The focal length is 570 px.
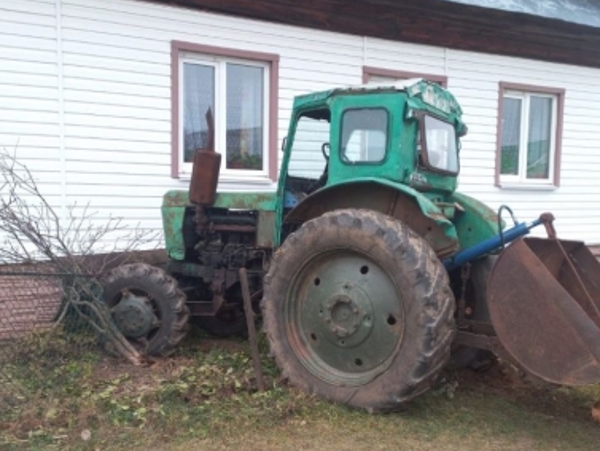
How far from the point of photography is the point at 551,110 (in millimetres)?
9539

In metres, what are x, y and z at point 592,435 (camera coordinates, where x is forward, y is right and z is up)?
(3.97, 1.99, -1.43)

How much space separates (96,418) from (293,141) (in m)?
2.66

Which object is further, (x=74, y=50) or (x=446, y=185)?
(x=74, y=50)

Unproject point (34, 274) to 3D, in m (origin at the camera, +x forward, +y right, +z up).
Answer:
(4.20, -1.93, -0.35)

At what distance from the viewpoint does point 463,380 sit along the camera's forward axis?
4967mm

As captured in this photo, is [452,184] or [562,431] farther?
[452,184]

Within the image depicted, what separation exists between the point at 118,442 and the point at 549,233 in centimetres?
307

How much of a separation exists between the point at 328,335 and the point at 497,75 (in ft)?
20.6

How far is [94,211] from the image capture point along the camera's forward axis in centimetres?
661

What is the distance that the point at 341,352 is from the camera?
169 inches

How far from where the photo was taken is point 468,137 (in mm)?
8816

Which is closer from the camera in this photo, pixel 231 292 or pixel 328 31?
pixel 231 292

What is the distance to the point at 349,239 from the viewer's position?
160 inches

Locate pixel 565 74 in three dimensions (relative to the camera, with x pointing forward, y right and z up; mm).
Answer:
(9392, 4408, 2509)

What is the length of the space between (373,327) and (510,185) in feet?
19.6

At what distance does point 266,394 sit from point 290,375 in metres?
0.23

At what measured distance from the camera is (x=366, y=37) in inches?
314

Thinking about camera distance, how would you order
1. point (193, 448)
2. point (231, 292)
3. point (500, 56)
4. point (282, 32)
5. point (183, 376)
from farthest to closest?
point (500, 56)
point (282, 32)
point (231, 292)
point (183, 376)
point (193, 448)

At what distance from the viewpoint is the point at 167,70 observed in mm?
6846

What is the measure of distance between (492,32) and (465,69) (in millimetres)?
711

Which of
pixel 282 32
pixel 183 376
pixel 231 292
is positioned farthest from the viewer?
pixel 282 32

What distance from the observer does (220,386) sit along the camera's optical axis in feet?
14.6
